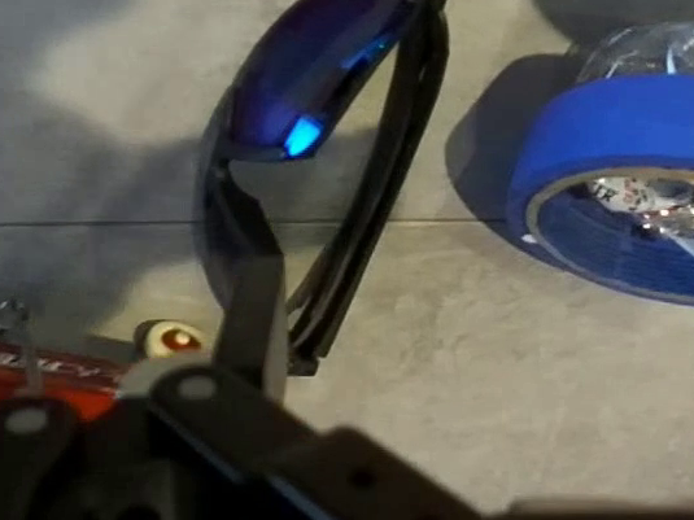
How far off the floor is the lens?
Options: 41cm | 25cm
25cm
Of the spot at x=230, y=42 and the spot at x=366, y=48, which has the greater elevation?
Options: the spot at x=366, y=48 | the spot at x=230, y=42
the spot at x=366, y=48
